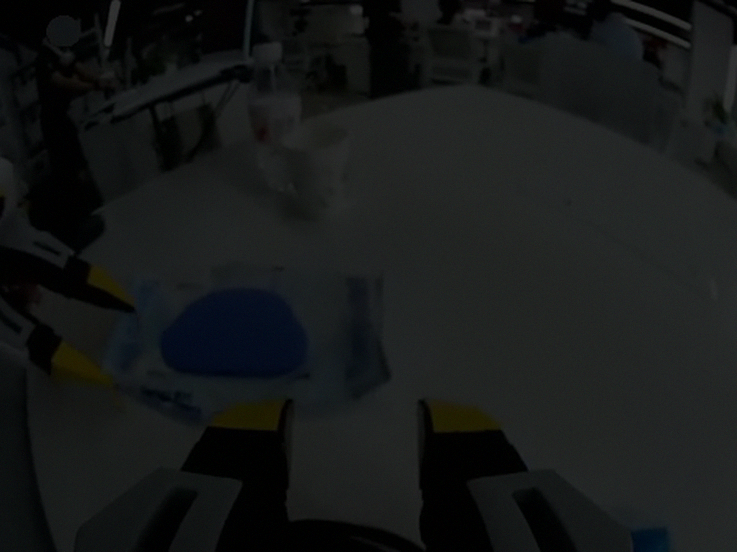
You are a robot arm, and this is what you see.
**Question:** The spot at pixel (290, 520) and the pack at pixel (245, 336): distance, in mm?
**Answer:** ~125 mm

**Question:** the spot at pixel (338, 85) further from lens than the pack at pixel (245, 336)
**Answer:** Yes.

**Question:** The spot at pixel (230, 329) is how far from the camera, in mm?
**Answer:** The spot at pixel (230, 329) sits about 214 mm away.

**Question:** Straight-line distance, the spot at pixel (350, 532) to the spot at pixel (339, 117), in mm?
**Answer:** approx 646 mm

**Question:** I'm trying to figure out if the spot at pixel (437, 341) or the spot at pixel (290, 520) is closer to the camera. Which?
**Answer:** Looks like the spot at pixel (290, 520).

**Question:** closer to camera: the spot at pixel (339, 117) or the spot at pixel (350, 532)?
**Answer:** The spot at pixel (350, 532), it seems.

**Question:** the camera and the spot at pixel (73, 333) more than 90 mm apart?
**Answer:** Yes.

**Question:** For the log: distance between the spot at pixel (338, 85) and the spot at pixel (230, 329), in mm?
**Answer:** I get 4793 mm.

